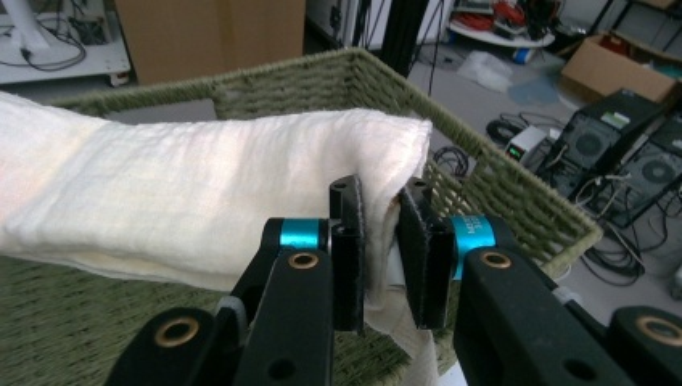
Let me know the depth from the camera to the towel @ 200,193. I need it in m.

0.129m

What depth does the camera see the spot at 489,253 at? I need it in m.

0.068m

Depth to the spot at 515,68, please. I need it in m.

2.303m

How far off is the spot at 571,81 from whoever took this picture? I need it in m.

2.119m

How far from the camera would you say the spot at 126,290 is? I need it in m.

0.256m

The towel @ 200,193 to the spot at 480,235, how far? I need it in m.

0.098m

